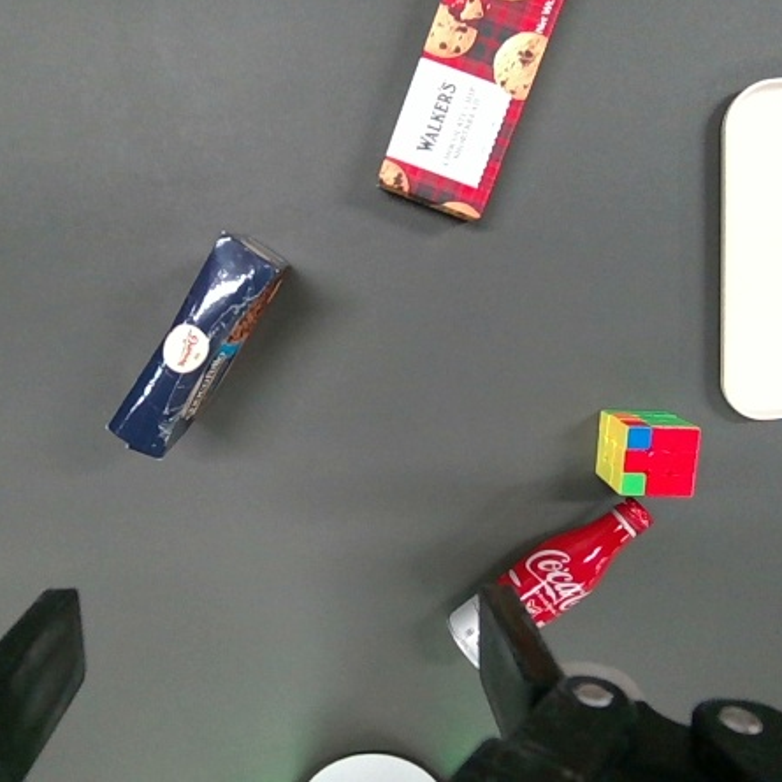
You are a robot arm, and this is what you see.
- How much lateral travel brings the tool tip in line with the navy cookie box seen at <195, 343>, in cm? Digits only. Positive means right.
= -7
